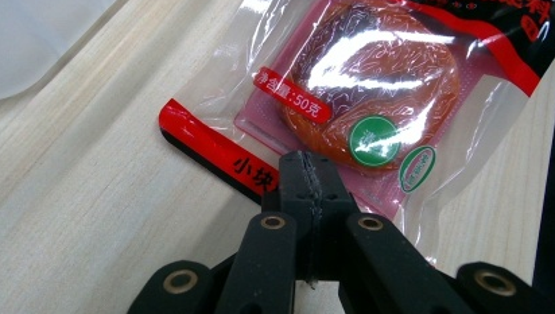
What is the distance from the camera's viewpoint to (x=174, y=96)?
11.8 centimetres

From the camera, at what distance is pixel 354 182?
3.88 inches

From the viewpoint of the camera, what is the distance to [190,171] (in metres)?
0.109

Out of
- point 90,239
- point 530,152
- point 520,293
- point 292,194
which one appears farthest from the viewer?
point 530,152

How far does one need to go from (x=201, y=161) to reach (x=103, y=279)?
0.165ft

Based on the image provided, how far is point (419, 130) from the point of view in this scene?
111 millimetres

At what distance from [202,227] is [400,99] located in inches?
3.46

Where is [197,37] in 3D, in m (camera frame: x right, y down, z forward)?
(-0.035, -0.053, 0.128)

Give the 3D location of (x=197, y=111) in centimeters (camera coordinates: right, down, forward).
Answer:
(-3.2, -1.8, 11.7)

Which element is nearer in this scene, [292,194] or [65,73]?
[292,194]

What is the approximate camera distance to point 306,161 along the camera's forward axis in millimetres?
94

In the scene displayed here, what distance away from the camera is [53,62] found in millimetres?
104

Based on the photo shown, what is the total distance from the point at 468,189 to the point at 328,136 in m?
0.070

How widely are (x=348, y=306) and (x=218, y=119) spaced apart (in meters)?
0.081

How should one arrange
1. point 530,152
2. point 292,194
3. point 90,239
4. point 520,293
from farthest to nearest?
point 530,152
point 90,239
point 292,194
point 520,293

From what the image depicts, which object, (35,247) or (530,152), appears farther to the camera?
(530,152)

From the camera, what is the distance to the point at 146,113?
0.114m

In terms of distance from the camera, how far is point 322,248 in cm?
7.5

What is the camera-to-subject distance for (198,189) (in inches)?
4.24

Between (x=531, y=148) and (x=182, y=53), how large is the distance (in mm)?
167

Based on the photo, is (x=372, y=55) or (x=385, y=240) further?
(x=372, y=55)

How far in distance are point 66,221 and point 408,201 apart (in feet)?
0.415

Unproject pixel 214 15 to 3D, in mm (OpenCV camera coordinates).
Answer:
(-29, -65, 133)
